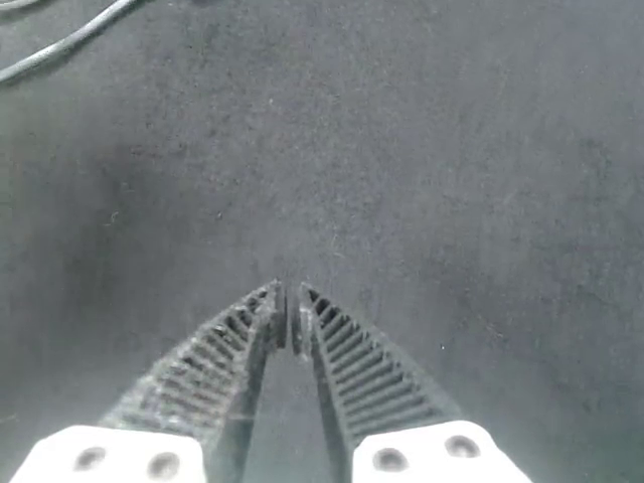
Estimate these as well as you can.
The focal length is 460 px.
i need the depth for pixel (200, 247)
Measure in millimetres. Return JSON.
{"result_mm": 224}
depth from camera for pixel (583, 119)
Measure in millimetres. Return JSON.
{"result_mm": 246}
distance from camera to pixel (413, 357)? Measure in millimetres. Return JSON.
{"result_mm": 220}
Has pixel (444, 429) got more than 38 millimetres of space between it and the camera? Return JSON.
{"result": true}
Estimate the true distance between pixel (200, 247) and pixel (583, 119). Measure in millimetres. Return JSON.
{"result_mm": 212}
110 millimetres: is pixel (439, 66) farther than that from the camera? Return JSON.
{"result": true}
